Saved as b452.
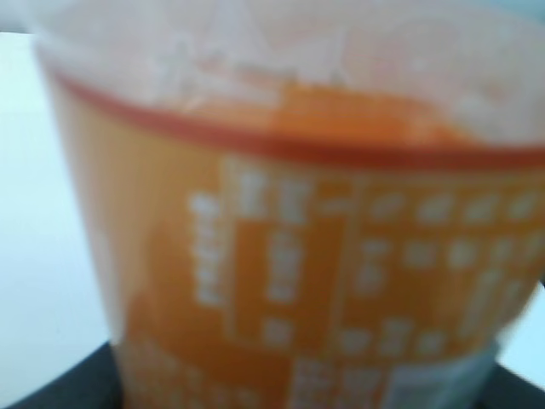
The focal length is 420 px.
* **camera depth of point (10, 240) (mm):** 218
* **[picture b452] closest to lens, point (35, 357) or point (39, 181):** point (35, 357)
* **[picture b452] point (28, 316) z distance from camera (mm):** 191
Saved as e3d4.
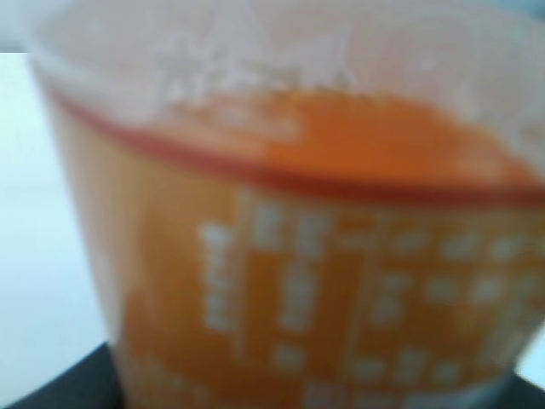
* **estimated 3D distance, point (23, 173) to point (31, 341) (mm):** 126
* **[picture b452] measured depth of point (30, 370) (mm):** 175
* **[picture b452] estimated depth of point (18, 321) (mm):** 188
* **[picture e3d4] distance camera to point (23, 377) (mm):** 178
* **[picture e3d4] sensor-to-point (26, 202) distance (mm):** 253
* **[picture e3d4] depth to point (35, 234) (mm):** 236
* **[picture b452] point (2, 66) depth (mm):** 343
